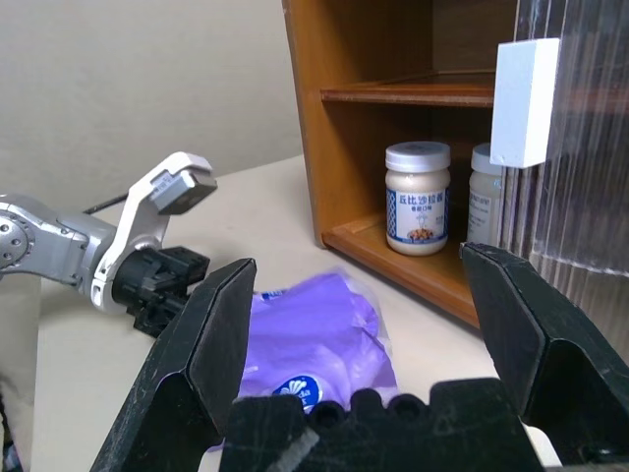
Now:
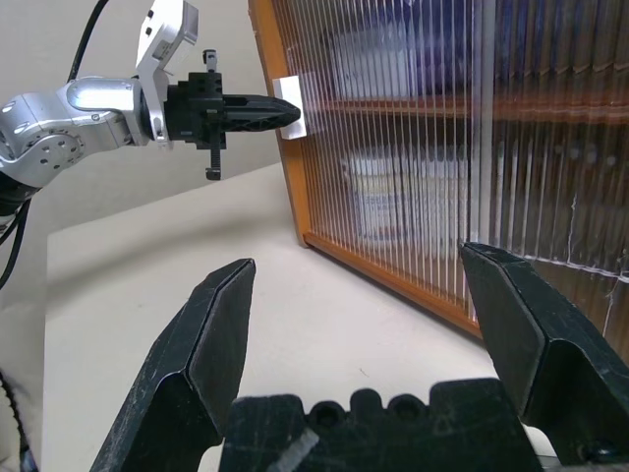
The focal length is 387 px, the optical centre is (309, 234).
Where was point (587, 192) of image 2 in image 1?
out of view
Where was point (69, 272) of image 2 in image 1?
hidden
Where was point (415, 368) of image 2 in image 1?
hidden
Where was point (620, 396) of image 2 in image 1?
on the gripper
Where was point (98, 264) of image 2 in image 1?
hidden
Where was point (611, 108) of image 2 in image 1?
out of view
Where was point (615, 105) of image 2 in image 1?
out of view
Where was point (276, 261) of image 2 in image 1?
[292, 261]
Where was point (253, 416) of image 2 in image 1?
on the gripper
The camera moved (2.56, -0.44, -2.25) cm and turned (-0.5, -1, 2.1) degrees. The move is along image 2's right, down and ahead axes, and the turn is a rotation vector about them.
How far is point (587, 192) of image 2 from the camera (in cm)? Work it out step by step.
In image 1: out of view, so can't triangulate
Estimated depth ≈ 18.3 cm
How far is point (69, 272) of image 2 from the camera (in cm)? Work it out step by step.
In image 1: hidden, so can't triangulate
Estimated depth ≈ 42.2 cm
